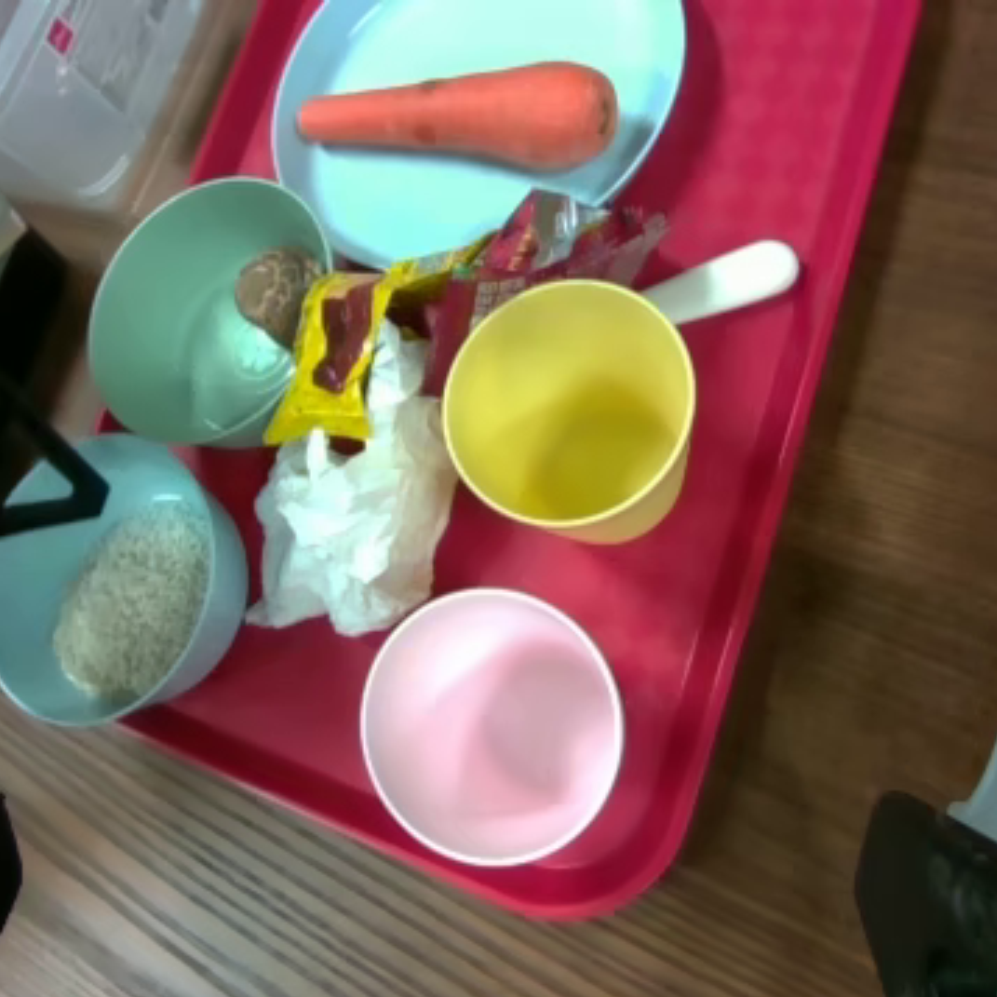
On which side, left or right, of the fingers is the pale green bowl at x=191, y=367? left
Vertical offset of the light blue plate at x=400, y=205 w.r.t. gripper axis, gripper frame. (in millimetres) up: 23
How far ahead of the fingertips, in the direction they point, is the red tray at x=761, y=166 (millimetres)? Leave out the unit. 305
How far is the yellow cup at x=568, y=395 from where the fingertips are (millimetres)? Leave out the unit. 245
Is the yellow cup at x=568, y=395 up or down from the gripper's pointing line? down
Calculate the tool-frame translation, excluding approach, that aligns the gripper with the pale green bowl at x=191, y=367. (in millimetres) left: 113 and down: 49
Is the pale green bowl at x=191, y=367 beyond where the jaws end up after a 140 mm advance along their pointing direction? yes
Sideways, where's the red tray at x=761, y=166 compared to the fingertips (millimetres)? right: 129
